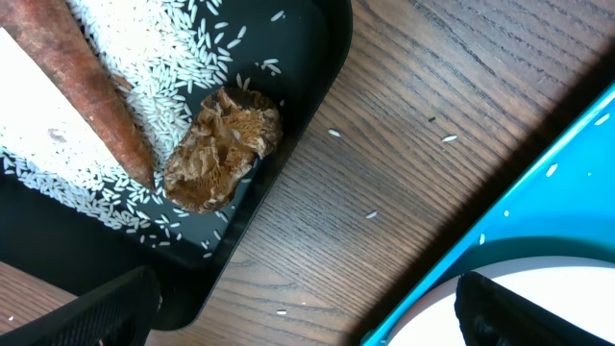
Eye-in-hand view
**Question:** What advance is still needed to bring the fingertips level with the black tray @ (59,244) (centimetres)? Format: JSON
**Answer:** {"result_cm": 6.7}

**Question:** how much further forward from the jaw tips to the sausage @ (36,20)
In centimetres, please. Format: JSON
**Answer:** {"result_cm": 7.0}

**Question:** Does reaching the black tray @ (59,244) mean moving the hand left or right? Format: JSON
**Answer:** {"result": "left"}

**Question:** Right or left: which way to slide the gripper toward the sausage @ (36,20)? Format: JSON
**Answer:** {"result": "left"}

